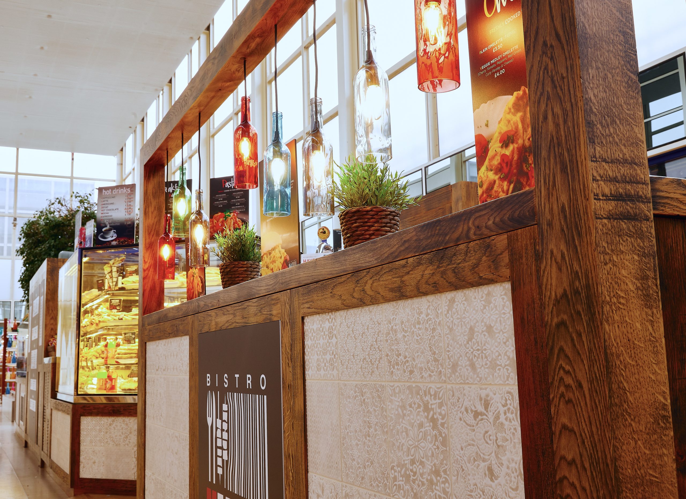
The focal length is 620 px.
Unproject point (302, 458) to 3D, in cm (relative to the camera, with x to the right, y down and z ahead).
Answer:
(-10, 53, 158)

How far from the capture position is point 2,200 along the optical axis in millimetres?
15742

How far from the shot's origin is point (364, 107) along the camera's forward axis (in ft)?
5.27

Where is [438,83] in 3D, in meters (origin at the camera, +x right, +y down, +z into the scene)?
(0.22, -0.38, 1.42)

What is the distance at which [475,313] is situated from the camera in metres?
1.06

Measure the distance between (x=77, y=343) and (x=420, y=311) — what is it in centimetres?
444

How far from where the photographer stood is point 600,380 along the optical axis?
82 cm

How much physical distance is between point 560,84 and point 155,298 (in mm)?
2736

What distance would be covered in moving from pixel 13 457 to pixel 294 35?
227 inches

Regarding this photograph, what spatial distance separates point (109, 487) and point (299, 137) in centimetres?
433

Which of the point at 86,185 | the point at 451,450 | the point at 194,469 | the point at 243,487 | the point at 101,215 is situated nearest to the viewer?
the point at 451,450

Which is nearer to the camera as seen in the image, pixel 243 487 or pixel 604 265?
pixel 604 265

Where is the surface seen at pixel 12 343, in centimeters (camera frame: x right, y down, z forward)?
(-973, 278, 1823)

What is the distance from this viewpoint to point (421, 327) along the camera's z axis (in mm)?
1182

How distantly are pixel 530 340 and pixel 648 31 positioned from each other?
342 cm

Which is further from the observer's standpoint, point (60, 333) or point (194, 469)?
point (60, 333)

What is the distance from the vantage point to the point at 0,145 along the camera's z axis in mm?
15156

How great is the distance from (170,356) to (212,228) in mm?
1219

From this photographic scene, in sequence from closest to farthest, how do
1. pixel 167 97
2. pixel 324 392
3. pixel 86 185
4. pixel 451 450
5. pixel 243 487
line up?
pixel 451 450, pixel 324 392, pixel 243 487, pixel 167 97, pixel 86 185

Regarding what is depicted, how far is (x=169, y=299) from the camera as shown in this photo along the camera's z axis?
493 centimetres

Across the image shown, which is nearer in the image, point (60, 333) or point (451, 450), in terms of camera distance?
point (451, 450)

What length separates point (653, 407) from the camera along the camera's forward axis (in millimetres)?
845

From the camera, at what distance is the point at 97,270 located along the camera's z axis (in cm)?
504
